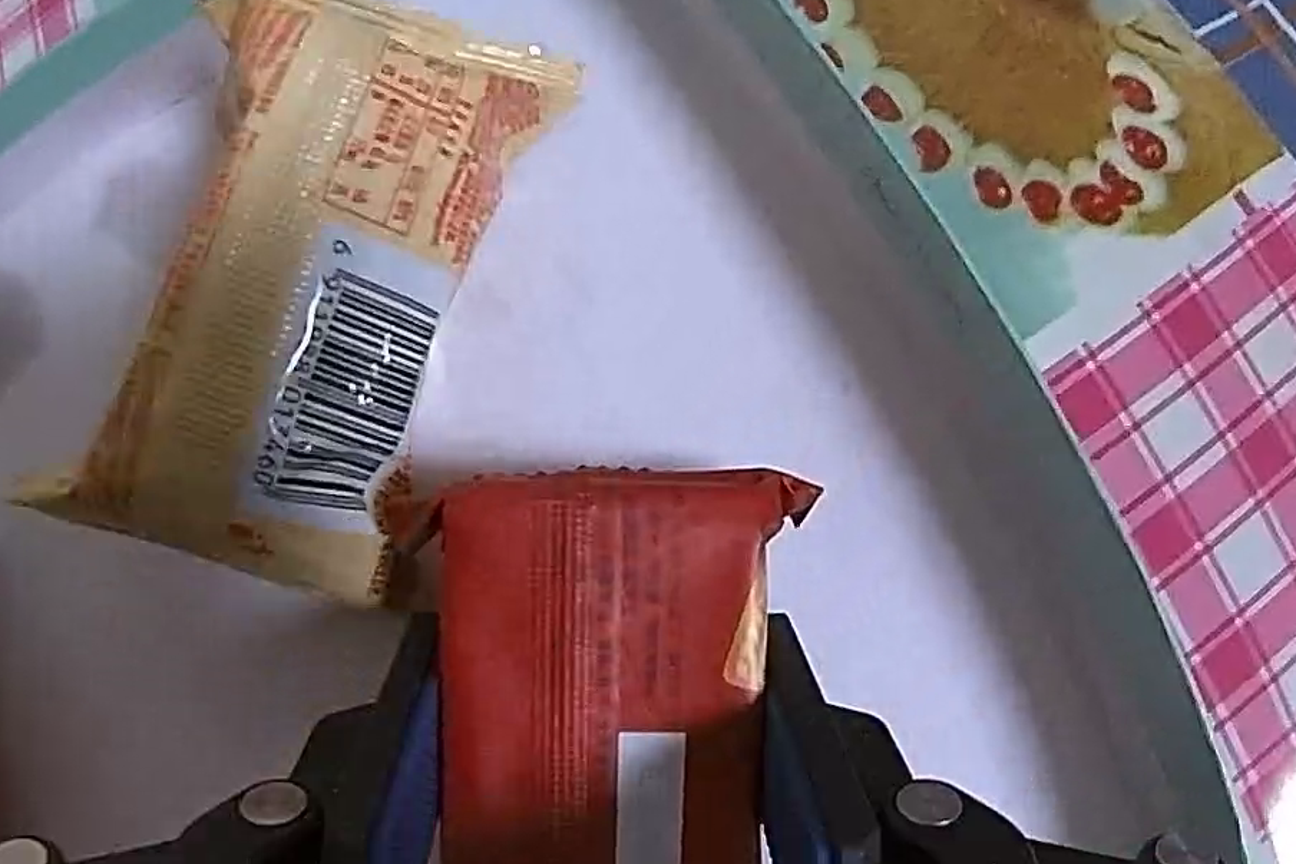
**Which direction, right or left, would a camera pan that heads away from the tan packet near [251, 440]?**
right

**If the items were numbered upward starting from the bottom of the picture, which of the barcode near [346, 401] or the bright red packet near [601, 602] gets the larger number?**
the barcode

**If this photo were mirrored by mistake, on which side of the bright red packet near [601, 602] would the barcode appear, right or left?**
right

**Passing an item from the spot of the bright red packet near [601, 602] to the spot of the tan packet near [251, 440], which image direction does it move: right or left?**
left

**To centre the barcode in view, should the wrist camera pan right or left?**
left

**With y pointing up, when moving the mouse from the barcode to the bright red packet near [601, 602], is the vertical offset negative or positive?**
negative

